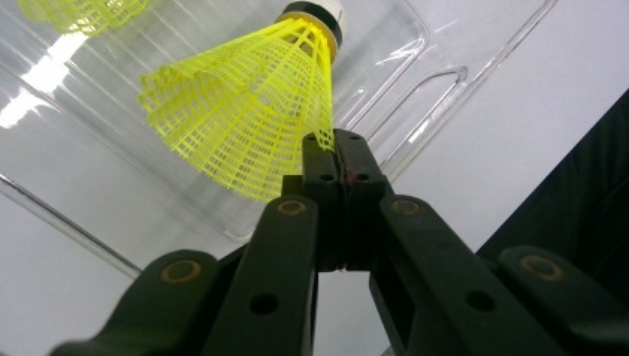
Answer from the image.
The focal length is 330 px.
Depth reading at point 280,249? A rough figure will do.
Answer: 6 centimetres
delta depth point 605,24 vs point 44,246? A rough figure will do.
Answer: 4 centimetres
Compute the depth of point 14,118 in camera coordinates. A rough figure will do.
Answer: 14 centimetres
